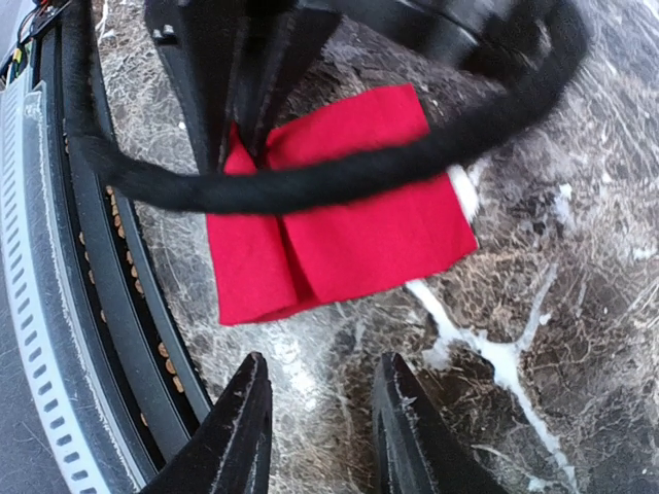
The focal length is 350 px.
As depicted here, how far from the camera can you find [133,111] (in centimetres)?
17.9

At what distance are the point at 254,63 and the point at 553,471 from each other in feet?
0.65

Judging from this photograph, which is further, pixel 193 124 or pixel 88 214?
pixel 88 214

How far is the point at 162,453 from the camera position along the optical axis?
137 mm

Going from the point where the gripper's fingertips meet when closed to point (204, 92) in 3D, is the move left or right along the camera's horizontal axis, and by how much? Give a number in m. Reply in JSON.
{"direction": "left", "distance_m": 0.038}

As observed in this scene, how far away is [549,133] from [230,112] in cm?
13.3

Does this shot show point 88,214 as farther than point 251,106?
Yes

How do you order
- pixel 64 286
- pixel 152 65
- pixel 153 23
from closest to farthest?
1. pixel 153 23
2. pixel 64 286
3. pixel 152 65

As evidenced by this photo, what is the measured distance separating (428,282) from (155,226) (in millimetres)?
126

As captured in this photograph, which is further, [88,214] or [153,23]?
[88,214]

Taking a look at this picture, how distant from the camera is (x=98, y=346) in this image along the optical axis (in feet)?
0.51

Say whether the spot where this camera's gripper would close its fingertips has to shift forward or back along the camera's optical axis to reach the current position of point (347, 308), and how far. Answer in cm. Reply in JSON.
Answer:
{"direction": "forward", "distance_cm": 5.2}

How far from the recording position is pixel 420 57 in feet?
0.48

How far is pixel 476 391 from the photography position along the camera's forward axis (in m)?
0.12

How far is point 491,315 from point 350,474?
8.3cm

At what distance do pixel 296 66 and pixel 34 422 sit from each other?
0.795 ft

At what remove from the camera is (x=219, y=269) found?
0.410ft

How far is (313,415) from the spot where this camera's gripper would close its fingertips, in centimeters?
5.8

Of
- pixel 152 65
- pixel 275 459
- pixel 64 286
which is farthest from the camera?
pixel 152 65

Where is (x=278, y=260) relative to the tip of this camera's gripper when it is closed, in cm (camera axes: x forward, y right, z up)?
(4.1, -1.5, 2.5)

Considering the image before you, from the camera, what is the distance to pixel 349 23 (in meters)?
0.16

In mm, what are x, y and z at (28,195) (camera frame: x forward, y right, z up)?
(185, -201, 37)

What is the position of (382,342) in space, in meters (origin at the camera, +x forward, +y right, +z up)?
(0.127, 0.024, -0.035)

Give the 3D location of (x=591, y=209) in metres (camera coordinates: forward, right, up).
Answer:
(0.118, 0.115, 0.016)

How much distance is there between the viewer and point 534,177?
0.13 metres

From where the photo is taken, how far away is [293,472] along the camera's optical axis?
0.405 feet

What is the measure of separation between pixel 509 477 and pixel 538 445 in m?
0.02
